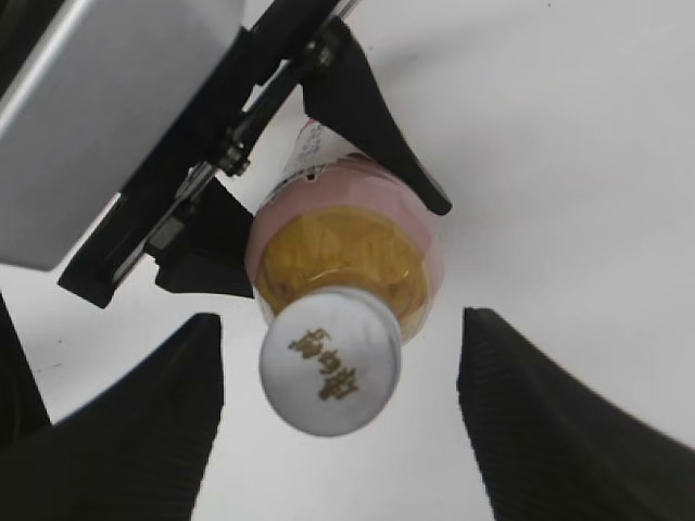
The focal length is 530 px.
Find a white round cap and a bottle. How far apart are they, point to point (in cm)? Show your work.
White round cap: pixel (331, 347), depth: about 11.7 cm
Bottle: pixel (343, 254), depth: about 15.0 cm
Offset across the image: about 2.0 cm
Depth offset = 15.0 - 11.7 = 3.3 cm
Total distance = sqrt(offset across the image^2 + depth offset^2) = sqrt(2.0^2 + 3.3^2) = 3.9 cm
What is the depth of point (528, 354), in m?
0.096
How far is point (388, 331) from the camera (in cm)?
11.8
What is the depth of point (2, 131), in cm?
8.8
